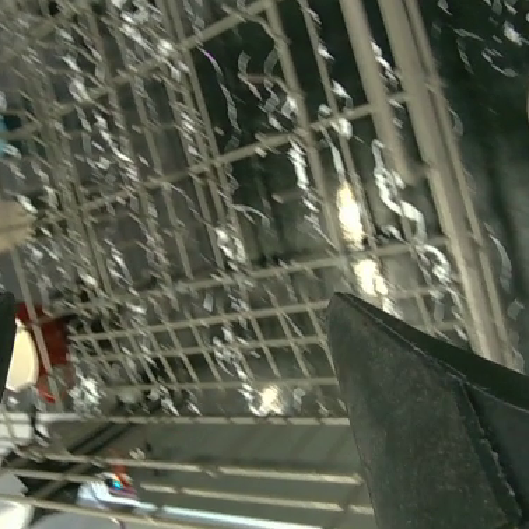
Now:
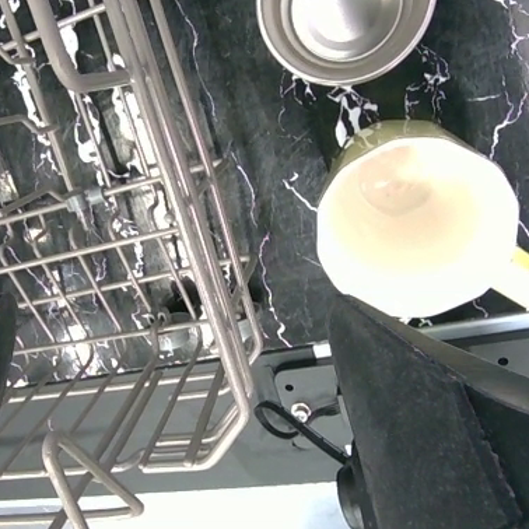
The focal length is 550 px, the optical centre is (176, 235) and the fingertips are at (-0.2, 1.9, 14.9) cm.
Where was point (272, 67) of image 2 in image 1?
out of view
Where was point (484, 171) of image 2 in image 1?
out of view
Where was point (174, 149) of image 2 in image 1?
[446, 221]
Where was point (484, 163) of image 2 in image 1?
out of view
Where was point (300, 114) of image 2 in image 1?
out of view
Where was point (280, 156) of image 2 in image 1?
out of view
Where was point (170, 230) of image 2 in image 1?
[424, 289]
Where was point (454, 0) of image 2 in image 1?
out of view
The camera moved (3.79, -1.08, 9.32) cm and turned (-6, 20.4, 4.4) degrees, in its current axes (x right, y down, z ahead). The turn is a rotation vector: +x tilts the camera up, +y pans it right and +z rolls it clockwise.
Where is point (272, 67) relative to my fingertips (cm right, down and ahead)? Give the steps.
Match in image 1: out of view, so can't triangulate
Depth ≈ 34.1 cm
Right of the camera = (x - centre x) · depth / focal length = (272 - 176) · 34.1 / 550 = 6.0 cm
Down from the camera = (y - centre y) · depth / focal length = (67 - 235) · 34.1 / 550 = -10.4 cm
Offset = (right, down, depth) - fingertips = (6.0, -10.4, 34.1) - (-0.2, 1.9, 14.9) = (6.2, -12.3, 19.2) cm
Would closing now pinch that exact spot? no
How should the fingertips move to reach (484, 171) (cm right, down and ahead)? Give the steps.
Match in image 1: out of view, so can't triangulate
Depth ≈ 22.4 cm
Right of the camera ≈ 12.7 cm
Down from the camera ≈ -2.6 cm
Offset = (right, down, depth) - fingertips = (12.7, -2.6, 22.4) - (-0.2, 1.9, 14.9) = (12.9, -4.5, 7.5) cm
Would closing now pinch that exact spot? no
